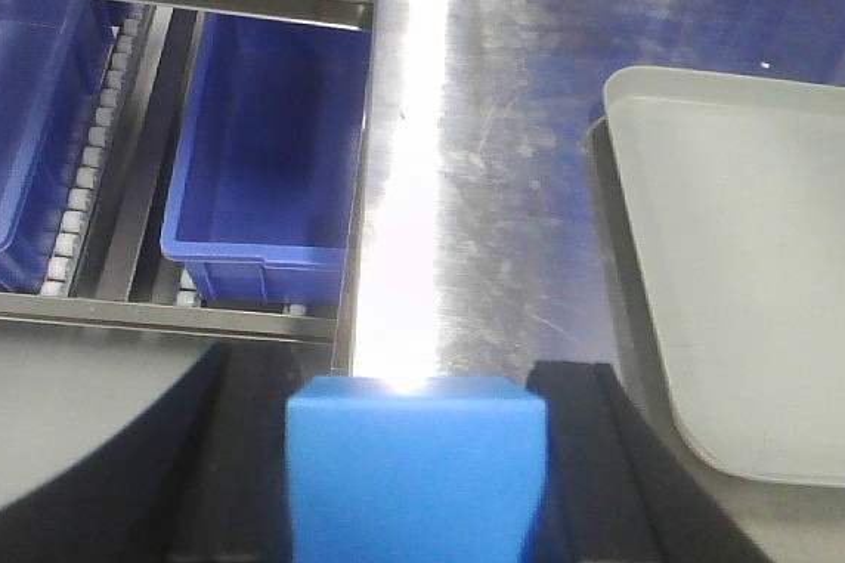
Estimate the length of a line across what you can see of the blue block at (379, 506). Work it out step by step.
Physical span ≈ 2.9 cm
Edges: (289, 506), (538, 508)
Span in pixels = √((538 − 289)² + (508 − 506)²) = 249 px
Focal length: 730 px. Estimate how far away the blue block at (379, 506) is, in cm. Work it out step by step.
Distance from the camera = focal length × physical span / span in pixels = 730 × 2.9 / 249 = 8.5 cm
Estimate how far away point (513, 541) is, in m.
0.086
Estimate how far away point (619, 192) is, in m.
0.378
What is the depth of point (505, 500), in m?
0.088
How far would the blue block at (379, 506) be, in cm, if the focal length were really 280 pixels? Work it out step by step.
Distance from the camera = focal length × physical span / span in pixels = 280 × 2.9 / 249 = 3.3 cm
